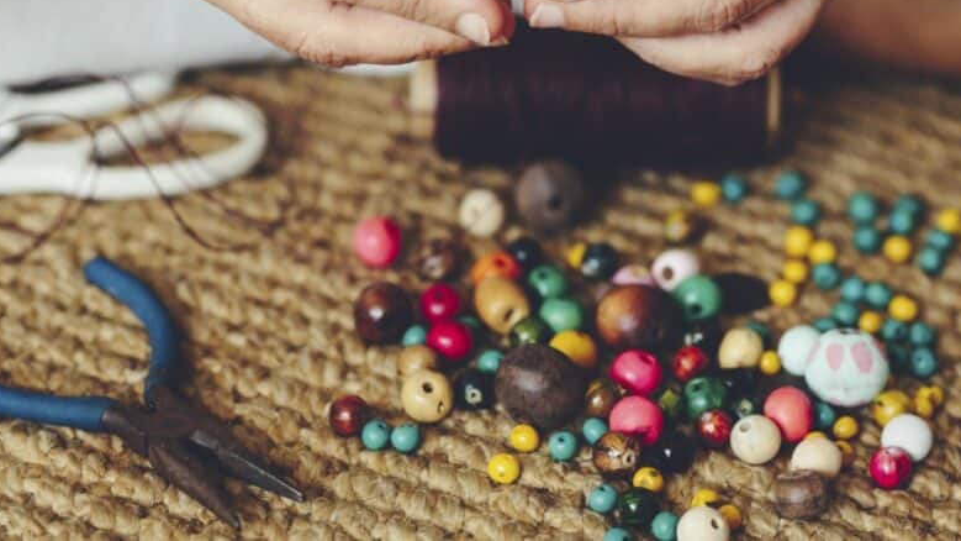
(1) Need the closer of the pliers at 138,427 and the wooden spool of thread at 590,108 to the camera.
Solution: pliers
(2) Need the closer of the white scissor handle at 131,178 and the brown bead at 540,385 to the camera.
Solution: brown bead
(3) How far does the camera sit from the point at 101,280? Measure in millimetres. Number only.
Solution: 519
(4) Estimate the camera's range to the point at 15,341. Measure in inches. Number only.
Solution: 20.0
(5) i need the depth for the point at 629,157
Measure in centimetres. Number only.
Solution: 56.1
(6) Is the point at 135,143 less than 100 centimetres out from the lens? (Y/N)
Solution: Y.
